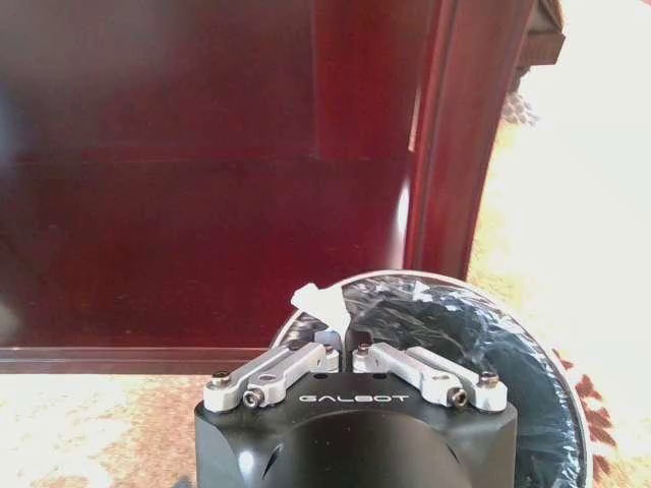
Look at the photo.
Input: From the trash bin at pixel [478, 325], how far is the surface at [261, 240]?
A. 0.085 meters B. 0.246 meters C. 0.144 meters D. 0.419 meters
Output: D. 0.419 meters
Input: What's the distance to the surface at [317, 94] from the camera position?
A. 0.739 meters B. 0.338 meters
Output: A. 0.739 meters
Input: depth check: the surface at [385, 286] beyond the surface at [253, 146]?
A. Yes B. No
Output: B. No
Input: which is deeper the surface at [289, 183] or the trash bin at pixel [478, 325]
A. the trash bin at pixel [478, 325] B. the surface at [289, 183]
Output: B. the surface at [289, 183]
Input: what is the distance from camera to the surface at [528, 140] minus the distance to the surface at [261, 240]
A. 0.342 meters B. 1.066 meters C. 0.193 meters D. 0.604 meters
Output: A. 0.342 meters
